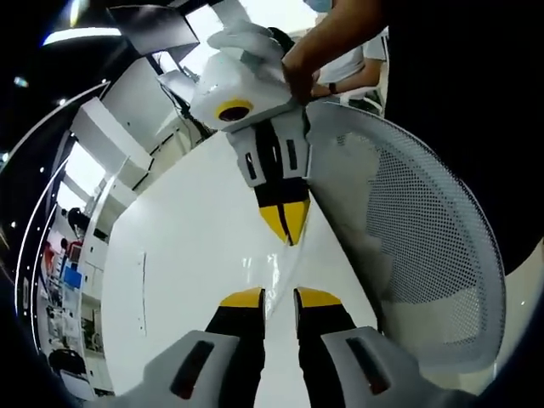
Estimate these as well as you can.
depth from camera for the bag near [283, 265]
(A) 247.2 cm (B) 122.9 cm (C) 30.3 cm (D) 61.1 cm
(C) 30.3 cm
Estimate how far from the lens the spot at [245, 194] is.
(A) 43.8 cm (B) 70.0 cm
(A) 43.8 cm
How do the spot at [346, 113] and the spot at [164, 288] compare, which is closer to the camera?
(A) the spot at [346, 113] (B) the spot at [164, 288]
(A) the spot at [346, 113]
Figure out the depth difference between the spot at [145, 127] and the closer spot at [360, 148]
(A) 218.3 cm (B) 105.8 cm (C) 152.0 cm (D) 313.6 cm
(D) 313.6 cm
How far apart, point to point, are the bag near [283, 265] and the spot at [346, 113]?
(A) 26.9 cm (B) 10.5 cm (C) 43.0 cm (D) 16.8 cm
(A) 26.9 cm
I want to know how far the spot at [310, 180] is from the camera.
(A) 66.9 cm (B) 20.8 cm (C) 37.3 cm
(C) 37.3 cm
